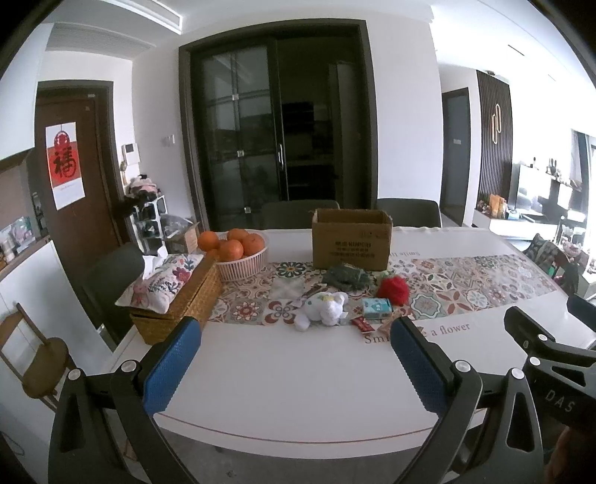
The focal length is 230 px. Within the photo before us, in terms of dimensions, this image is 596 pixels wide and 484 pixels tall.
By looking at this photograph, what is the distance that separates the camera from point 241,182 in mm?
1897

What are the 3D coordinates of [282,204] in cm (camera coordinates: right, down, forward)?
(-6.0, -22.3, 104.2)

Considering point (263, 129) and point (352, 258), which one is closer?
point (352, 258)

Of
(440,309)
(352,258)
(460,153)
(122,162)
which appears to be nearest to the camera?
(440,309)

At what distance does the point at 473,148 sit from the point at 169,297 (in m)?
3.553

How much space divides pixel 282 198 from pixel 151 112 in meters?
1.537

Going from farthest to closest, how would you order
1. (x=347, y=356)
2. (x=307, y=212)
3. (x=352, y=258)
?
(x=307, y=212)
(x=352, y=258)
(x=347, y=356)

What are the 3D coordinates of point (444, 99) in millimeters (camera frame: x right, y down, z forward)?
(2494, -2573, 2552)

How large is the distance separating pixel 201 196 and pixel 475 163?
11.084ft

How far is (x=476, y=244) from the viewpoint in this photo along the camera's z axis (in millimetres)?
782

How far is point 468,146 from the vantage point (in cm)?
229.9

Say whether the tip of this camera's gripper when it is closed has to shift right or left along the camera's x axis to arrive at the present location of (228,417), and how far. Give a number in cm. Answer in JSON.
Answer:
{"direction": "left", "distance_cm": 11.4}

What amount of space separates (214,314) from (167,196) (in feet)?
5.889

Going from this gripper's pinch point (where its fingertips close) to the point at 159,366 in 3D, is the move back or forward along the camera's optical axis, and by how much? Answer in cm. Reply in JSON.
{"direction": "back", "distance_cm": 6.1}

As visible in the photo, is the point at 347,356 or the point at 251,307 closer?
the point at 347,356

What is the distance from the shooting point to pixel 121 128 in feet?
4.621

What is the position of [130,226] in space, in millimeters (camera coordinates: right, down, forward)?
(-1528, -252, 1714)

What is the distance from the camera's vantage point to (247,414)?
1.035 ft

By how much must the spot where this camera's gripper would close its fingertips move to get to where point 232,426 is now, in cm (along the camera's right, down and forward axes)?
(-10.5, 25.5, 16.1)

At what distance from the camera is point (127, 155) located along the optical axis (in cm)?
154.1

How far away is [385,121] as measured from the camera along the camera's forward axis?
1453mm

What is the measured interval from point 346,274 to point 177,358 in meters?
0.574

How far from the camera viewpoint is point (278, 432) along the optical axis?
11.18 inches

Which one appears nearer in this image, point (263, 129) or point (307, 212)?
point (307, 212)

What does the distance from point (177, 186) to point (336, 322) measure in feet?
6.330

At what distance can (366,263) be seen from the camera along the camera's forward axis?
67.4 cm

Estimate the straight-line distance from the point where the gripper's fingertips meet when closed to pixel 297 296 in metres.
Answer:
0.483
